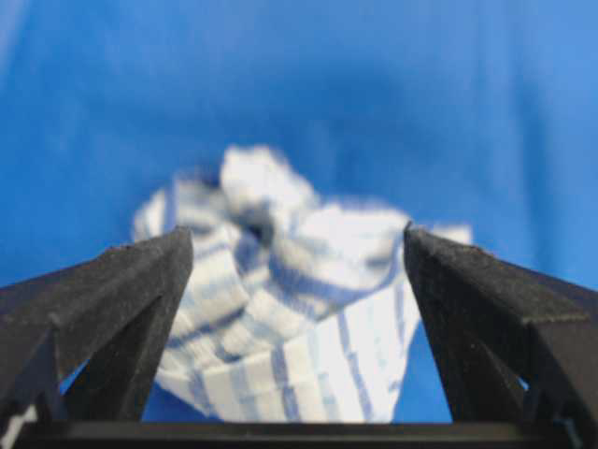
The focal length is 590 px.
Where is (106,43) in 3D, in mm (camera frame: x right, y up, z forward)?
(-101, 98, 330)

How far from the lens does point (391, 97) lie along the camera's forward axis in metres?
0.310

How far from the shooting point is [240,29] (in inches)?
12.96

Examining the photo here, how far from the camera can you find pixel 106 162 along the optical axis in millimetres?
303

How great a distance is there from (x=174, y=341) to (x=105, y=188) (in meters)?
0.102

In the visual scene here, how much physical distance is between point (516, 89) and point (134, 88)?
0.202 metres

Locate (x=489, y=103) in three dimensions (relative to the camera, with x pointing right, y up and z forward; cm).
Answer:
(10.4, 6.0, 30.7)

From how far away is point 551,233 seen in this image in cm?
28.3

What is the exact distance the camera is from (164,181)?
30.2 centimetres

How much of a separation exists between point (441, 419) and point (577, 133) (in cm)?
15.8

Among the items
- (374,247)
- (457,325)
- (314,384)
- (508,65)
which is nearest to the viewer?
(457,325)

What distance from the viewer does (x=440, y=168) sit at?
29.4 cm

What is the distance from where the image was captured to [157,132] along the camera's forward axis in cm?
31.0

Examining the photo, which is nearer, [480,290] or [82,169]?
[480,290]

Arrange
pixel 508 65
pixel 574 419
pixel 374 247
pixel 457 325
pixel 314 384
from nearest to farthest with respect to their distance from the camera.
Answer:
pixel 574 419
pixel 457 325
pixel 314 384
pixel 374 247
pixel 508 65

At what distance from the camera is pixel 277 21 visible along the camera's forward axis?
1.083 ft

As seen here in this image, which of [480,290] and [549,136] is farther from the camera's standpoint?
[549,136]

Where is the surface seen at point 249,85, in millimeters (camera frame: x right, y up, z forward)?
(-21, 71, 316)

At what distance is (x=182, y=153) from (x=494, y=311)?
8.97 inches

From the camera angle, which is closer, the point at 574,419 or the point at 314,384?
the point at 574,419

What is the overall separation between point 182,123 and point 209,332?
0.124 meters

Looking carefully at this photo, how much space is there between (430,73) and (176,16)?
0.473 feet

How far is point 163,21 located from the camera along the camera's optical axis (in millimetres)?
333
